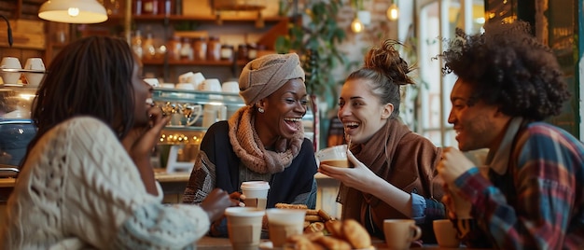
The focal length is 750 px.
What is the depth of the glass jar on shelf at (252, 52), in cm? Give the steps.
Edges: (250, 43), (252, 59)
Physical size ≈ 18.6 cm
Size in the image = √((252 − 250)² + (59 − 43)²) = 16 px
Depth = focal length × physical size ÷ size in the image = 750 × 18.6 ÷ 16 = 871.9 cm
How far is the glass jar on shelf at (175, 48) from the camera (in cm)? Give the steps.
Edges: (175, 36), (173, 60)
Physical size ≈ 27.3 cm
Size in the image = √((175 − 173)² + (60 − 36)²) = 24 px
Depth = focal length × physical size ÷ size in the image = 750 × 27.3 ÷ 24 = 853.1 cm
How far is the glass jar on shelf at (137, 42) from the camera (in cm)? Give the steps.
Edges: (137, 30), (139, 58)
Physical size ≈ 30.3 cm
Size in the image = √((139 − 137)² + (58 − 30)²) = 28 px
Depth = focal length × physical size ÷ size in the image = 750 × 30.3 ÷ 28 = 811.6 cm
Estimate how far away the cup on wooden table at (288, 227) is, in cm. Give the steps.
Edges: (265, 213), (305, 213)
Physical size ≈ 11.4 cm
Size in the image = 305 − 265 = 40 px
Depth = focal length × physical size ÷ size in the image = 750 × 11.4 ÷ 40 = 213.8 cm
